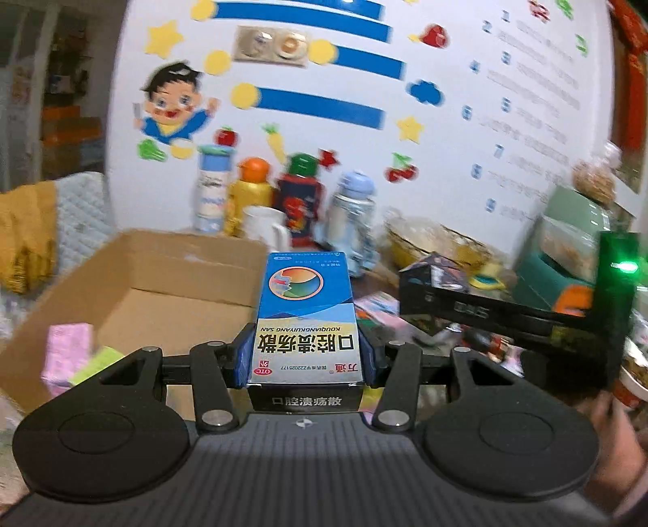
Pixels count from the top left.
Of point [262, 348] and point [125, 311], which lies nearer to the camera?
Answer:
Point [262, 348].
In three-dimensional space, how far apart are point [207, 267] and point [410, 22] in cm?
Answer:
Approximately 70.9 centimeters.
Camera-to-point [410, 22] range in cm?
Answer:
Approximately 53.5 centimeters.
